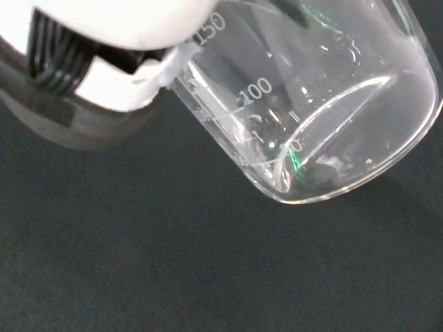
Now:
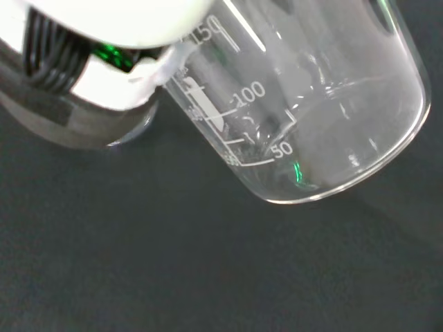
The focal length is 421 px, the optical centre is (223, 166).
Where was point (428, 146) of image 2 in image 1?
out of view
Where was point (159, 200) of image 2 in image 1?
[169, 153]
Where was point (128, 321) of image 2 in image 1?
[128, 272]
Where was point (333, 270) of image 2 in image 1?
[346, 241]
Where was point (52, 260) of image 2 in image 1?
[56, 203]
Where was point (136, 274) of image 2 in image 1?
[140, 226]
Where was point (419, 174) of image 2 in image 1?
out of view
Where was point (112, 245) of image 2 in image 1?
[117, 193]
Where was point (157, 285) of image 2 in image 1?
[161, 238]
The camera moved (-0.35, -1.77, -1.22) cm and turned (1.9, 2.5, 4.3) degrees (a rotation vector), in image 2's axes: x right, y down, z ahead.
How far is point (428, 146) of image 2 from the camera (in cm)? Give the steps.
Match in image 1: out of view, so can't triangulate
Depth ≈ 30.5 cm
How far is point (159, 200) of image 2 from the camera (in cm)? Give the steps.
Match in image 1: (169, 153)
Lens distortion: small
With the camera's turn undone = (169, 153) rotated by (-1.9, -2.5, -4.3) degrees = (150, 172)
Disparity in y = 172 - 200 = -28 px
Pixels from centre = 172 - 166 = 6 px
Depth = (focal length · move down - pixels from centre · move ahead) / disparity = (421 · (-1.77) - 6 · (-1.22)) / (-28) = (-745.17 - (-7.32)) / (-28) = -737.85 / (-28) = 26.4 cm
